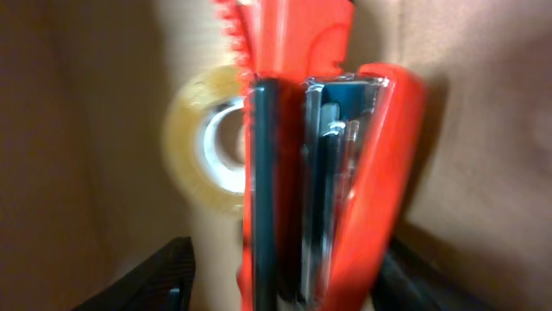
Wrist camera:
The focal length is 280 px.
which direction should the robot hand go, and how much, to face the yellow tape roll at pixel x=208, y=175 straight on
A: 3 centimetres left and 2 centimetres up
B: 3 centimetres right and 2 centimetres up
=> A
